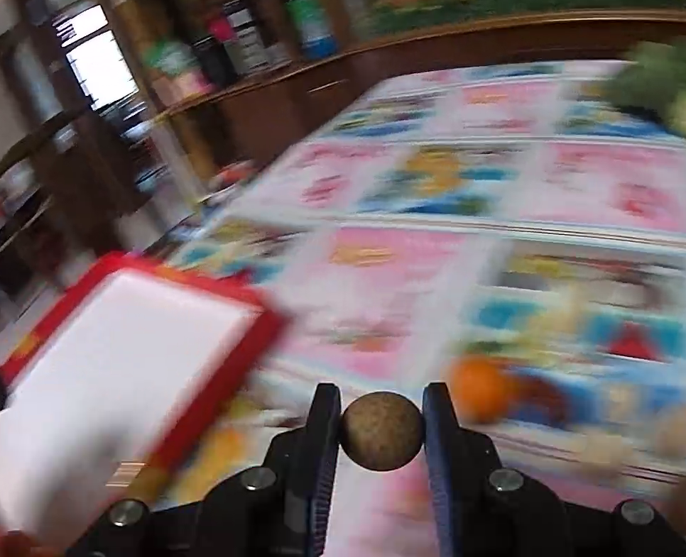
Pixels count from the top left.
Operator: How far off is the spot at (570, 354) from whoever took this picture? Roughly is fine. Say it as you would aloud.
Robot: nineteen centimetres
Operator: distance from camera to the spot at (13, 403)? Roughly is fine. Say it as you would aloud.
Robot: thirty-two centimetres
Operator: Determine the distance from the spot at (490, 275) to the spot at (145, 430). Roughly is fine. Say it as you would aloud.
Robot: twenty-four centimetres
